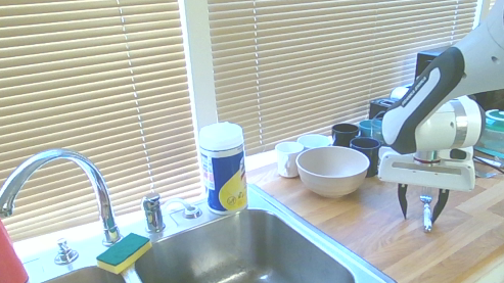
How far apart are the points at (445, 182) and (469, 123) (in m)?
0.20
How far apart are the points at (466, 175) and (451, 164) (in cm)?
3.8
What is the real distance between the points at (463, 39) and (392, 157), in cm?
36.5
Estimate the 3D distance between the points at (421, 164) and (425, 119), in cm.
24.2
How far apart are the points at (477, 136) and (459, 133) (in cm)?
3.5
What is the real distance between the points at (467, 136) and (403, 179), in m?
0.21
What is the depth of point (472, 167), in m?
0.83
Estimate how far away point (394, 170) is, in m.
0.92
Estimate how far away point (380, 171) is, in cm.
92.8
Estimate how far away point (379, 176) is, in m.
0.94
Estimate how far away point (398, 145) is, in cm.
73.8
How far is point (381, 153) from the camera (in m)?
0.92
